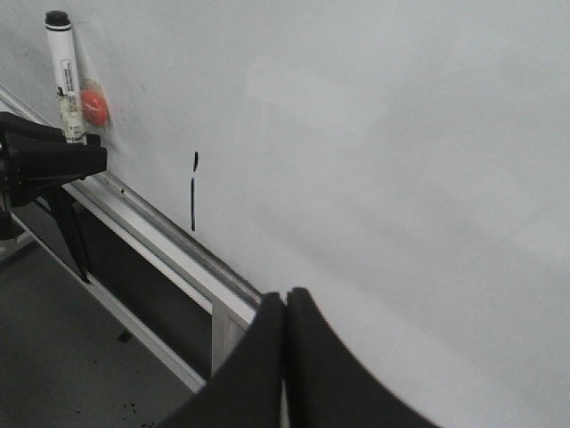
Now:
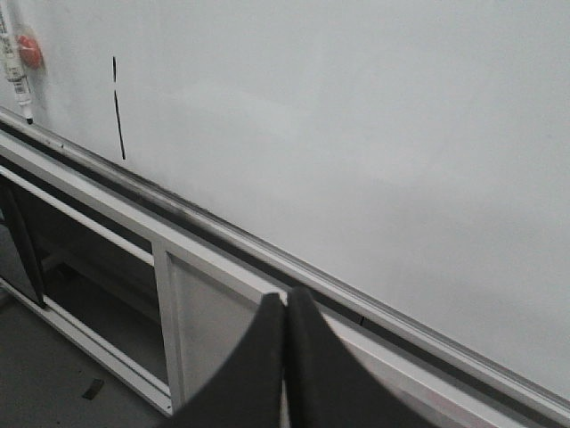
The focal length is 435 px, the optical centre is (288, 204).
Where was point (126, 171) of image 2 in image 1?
[193, 240]
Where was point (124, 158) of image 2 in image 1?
[193, 229]
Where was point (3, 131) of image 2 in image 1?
hidden
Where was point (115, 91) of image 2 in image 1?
[193, 178]
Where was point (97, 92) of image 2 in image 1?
[171, 170]
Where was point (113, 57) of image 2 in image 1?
[196, 152]
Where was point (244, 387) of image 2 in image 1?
on the gripper
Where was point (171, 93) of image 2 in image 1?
[261, 207]
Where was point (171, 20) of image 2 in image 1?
[276, 151]
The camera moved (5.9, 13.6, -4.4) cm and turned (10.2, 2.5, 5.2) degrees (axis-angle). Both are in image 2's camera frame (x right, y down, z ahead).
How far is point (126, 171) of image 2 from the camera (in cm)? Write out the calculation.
Same point in image 1: (193, 240)
Lens distortion: small
Corrected for the turn = (193, 240) rotated by (-10.2, -2.5, -5.2) degrees = (177, 331)
Disparity in y = 331 - 171 = 160 px
Pixels from centre = 331 - 204 = 127 px
Depth = (focal length × move down - pixels from centre × move ahead) / disparity = (435 × 13.6 - 127 × (-4.4)) / 160 = (5916 - (-558.8)) / 160 = 6474.8 / 160 = 40.5 cm
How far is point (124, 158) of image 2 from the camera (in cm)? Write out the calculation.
Same point in image 1: (193, 229)
Lens distortion: small
Corrected for the turn = (193, 229) rotated by (-10.2, -2.5, -5.2) degrees = (176, 319)
Disparity in y = 319 - 158 = 161 px
Pixels from centre = 319 - 204 = 115 px
Depth = (focal length × move down - pixels from centre × move ahead) / disparity = (435 × 13.6 - 115 × (-4.4)) / 161 = (5916 - (-506)) / 161 = 6422 / 161 = 39.9 cm
